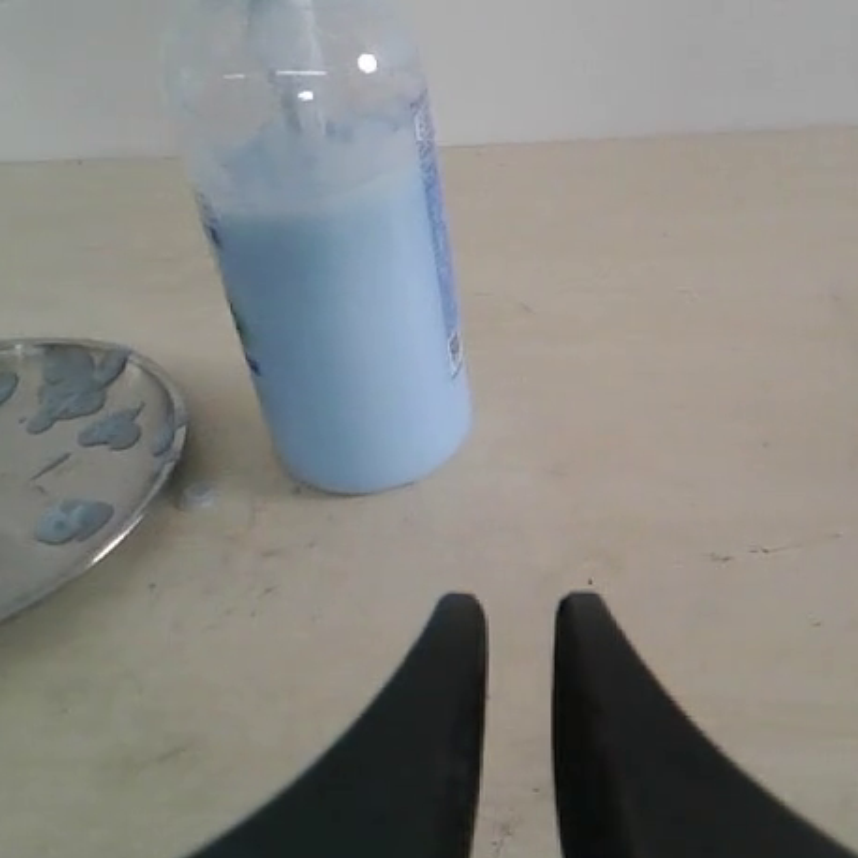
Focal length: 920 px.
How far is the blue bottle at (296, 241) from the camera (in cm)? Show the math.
True size ≈ 8.2 cm
Edge pixels: (216, 257), (445, 214)
Size in the image = √((445 − 216)² + (257 − 214)²) = 233 px
Distance = focal length × true size / size in the image = 920 × 8.2 / 233 = 32.4 cm
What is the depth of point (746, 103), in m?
0.637
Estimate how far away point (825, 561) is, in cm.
33.7
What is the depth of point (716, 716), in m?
0.290
